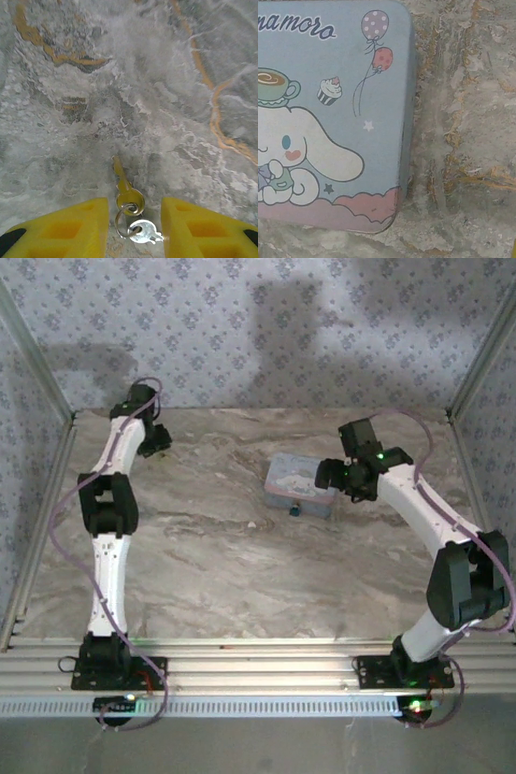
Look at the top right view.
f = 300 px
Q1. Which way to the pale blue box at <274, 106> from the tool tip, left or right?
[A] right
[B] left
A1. B

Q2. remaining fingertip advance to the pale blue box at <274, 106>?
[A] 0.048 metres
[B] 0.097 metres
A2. B

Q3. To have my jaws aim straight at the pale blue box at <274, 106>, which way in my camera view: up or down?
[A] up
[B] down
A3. A

